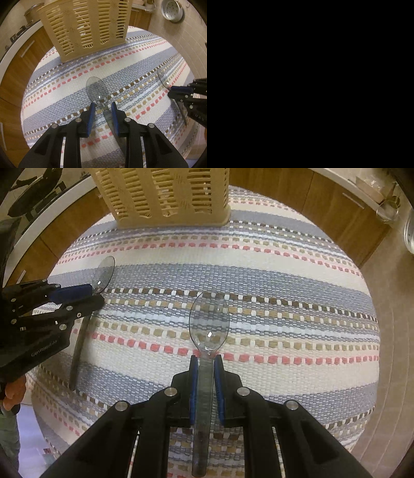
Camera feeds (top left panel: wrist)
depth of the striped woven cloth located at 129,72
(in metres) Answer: 0.158
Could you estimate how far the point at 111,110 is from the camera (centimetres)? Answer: 10.8
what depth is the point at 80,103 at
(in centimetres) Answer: 13.3
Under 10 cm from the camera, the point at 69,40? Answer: no
